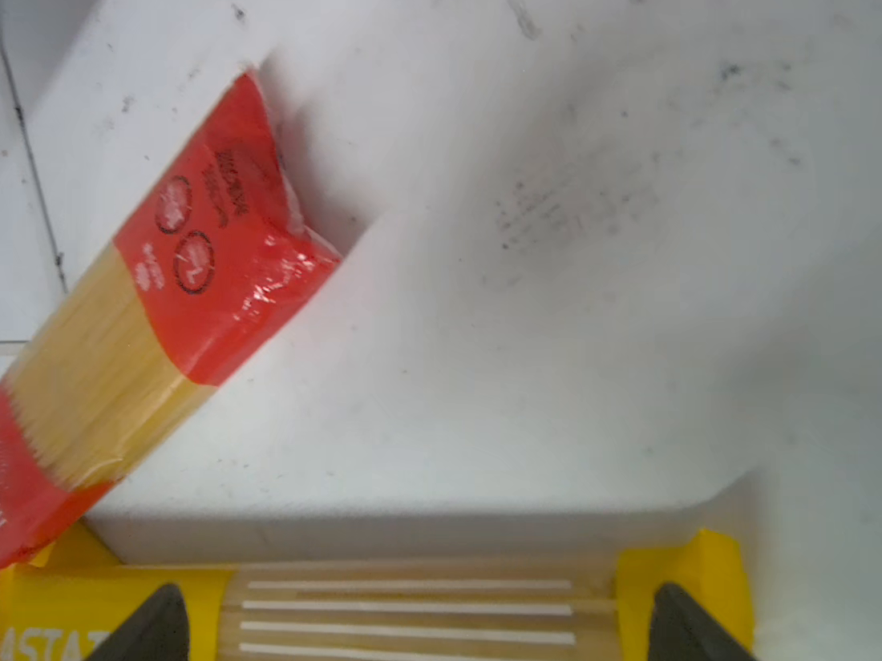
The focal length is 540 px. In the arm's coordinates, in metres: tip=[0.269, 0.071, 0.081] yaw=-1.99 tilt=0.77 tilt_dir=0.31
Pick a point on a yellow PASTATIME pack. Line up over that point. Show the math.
Yellow PASTATIME pack: pixel (62, 608)
Where the gripper would land: (550, 509)
Offset right in the image ≈ -0.192 m
Offset up in the image ≈ -0.056 m
Image right, in the arm's axes = (cos(yaw), sin(yaw)) = (cos(-1.99), sin(-1.99)) = (-0.407, -0.913)
Image up, in the arm's axes = (-sin(yaw), cos(yaw)) = (0.913, -0.407)
Move = offset right × image right + offset up × image up = -0.192 × (-0.407, -0.913) + (-0.056) × (0.913, -0.407) = (0.027, 0.198) m
Goal = tip + move = (0.269, 0.071) + (0.027, 0.198) = (0.296, 0.269) m
Distance to move = √(0.027² + 0.198²) = 0.200 m
Lined up to begin with (within 0.02 m)? 0.200 ≥ 0.02, so no
